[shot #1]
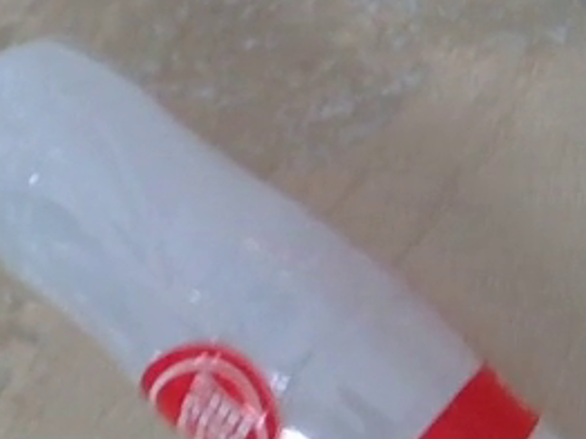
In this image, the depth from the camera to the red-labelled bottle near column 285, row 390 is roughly 16 centimetres.
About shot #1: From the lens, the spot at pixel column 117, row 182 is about 19 centimetres away.
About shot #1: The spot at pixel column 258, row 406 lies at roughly 16 centimetres from the camera.
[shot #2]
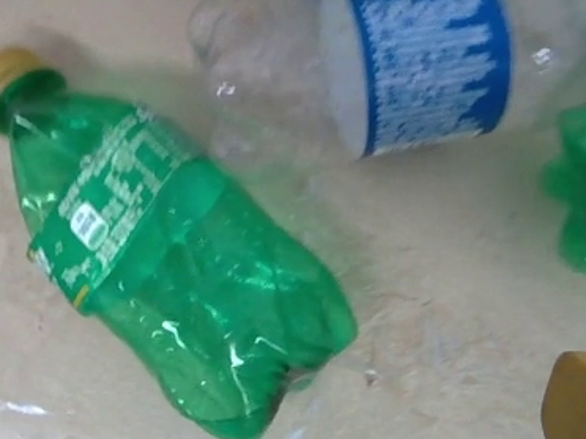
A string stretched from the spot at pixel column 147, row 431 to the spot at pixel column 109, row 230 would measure 8 centimetres.
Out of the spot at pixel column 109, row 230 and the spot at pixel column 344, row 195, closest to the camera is the spot at pixel column 109, row 230.
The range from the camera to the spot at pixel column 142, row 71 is 24 centimetres.
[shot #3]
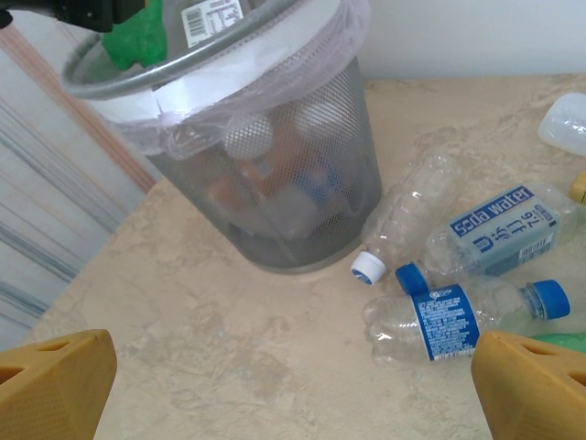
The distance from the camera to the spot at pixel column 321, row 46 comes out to 26 centimetres.
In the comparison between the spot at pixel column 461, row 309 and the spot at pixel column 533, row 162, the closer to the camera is the spot at pixel column 461, row 309.
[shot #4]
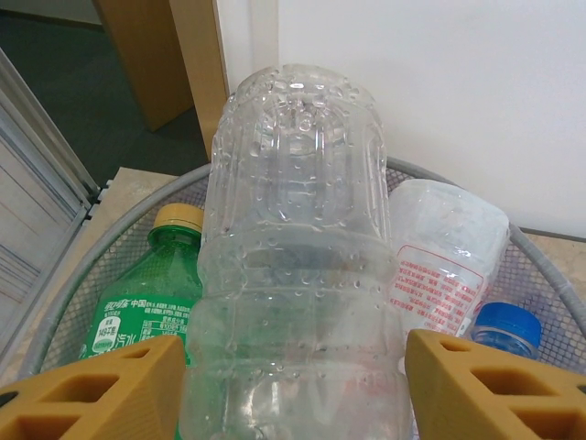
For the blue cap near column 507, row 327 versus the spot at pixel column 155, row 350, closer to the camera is the spot at pixel column 155, row 350.
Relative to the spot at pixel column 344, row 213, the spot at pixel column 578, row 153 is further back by 31 centimetres.
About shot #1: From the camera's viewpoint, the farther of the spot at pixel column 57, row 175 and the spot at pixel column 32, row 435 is the spot at pixel column 32, row 435.
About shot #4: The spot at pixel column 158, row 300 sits 15 centimetres from the camera.
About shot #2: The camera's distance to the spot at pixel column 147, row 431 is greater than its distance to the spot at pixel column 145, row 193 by 4 centimetres.
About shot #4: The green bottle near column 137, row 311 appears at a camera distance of 15 centimetres.
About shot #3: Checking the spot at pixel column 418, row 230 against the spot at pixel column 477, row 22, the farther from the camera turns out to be the spot at pixel column 477, row 22.
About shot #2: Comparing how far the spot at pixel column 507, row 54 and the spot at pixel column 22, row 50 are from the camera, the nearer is the spot at pixel column 507, row 54.
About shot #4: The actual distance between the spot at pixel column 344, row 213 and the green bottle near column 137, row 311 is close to 10 centimetres.
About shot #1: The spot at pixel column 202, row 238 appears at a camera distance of 18 centimetres.
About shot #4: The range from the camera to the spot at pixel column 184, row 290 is 16 centimetres.
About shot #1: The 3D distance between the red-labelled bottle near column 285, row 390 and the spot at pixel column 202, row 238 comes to 4 centimetres.
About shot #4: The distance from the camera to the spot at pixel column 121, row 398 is 6 centimetres.
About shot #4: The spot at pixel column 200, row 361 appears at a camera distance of 9 centimetres.
